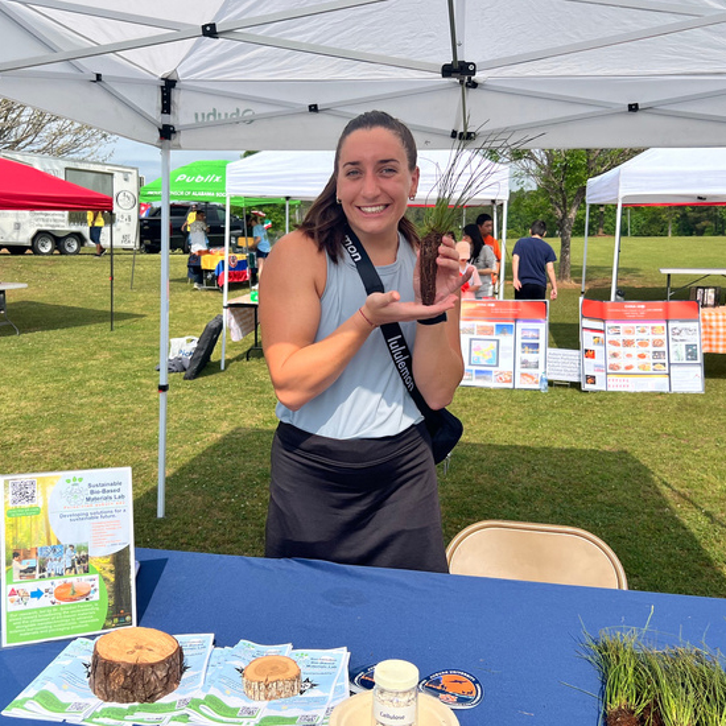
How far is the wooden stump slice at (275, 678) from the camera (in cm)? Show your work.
Edge pixels: (242, 678), (301, 678)
Actual span ≈ 9.8 cm
Apparent span = 301 − 242 = 59 px
Focal length ≈ 700 px
Depth = focal length × actual span / apparent span = 700 × 9.8 / 59 = 116.3 cm
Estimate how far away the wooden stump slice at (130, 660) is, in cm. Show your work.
Edge pixels: (90, 665), (183, 665)
Actual span ≈ 15.6 cm
Apparent span = 183 − 90 = 93 px
Depth = focal length × actual span / apparent span = 700 × 15.6 / 93 = 117.4 cm
